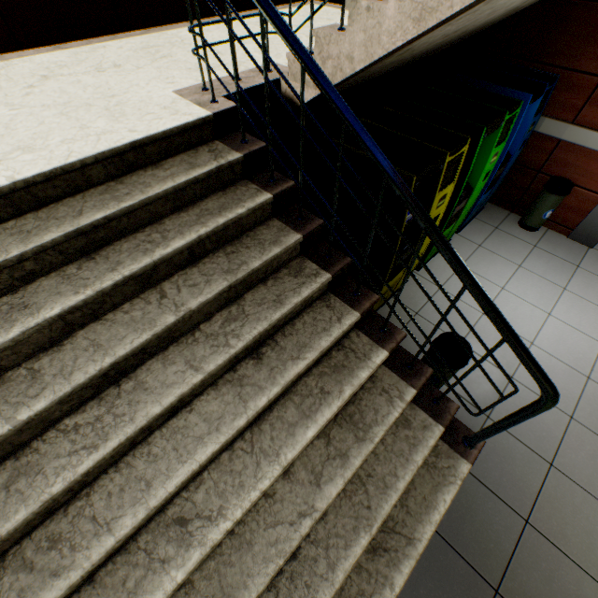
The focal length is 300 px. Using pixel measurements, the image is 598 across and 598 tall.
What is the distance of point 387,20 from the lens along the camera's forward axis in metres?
1.70

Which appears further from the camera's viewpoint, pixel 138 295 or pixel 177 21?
pixel 177 21

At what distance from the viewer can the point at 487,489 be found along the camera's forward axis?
2.21m

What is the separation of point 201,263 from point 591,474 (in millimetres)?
3269

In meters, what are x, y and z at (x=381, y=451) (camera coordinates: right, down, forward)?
(0.56, 1.04, 2.04)

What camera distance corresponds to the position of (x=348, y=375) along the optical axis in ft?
6.57

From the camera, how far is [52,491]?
1.29 metres

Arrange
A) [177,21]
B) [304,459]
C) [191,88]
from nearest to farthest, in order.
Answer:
[304,459] < [191,88] < [177,21]

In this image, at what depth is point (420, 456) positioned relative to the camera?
202 cm

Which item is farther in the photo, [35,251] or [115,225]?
[115,225]

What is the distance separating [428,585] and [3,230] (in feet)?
10.5

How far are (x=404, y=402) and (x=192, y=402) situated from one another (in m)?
1.39

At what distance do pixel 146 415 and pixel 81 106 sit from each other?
2.14m

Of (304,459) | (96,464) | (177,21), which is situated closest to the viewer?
(96,464)

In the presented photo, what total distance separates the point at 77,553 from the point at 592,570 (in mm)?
3020

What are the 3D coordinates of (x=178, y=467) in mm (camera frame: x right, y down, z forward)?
(-606, 851, 1509)

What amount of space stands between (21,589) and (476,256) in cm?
450

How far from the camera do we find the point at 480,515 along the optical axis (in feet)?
6.94

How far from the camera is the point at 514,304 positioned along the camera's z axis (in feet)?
10.7

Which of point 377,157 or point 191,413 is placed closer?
point 377,157

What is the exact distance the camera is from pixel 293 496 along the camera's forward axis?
5.68 feet

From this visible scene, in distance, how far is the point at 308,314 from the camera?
2.09m

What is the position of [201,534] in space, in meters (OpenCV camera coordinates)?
(-0.49, 1.17, 1.49)
